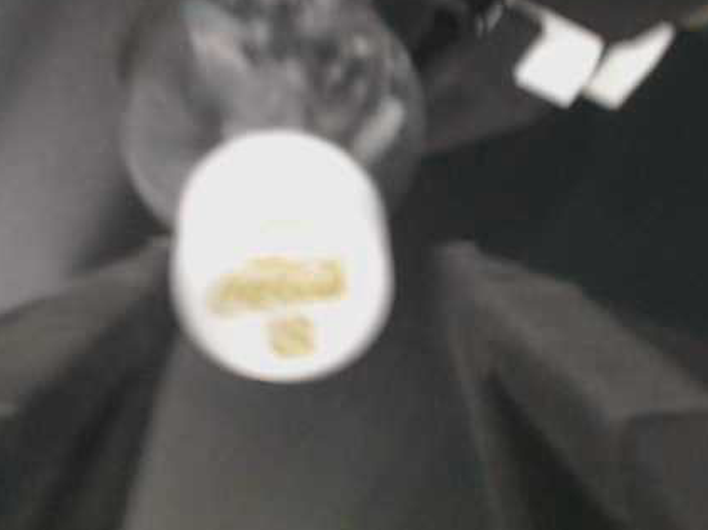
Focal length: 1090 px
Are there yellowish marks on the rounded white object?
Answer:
Yes, on its lower part.
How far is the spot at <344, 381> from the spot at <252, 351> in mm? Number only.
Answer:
227
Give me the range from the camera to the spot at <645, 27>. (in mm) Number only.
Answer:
159
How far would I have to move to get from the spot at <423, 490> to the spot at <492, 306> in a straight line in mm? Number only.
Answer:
288
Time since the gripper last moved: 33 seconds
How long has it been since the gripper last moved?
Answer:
It has been 33 seconds since the gripper last moved.
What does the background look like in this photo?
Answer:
Dark grey and blurry
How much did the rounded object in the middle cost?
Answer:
I can't tell its price from a photo.
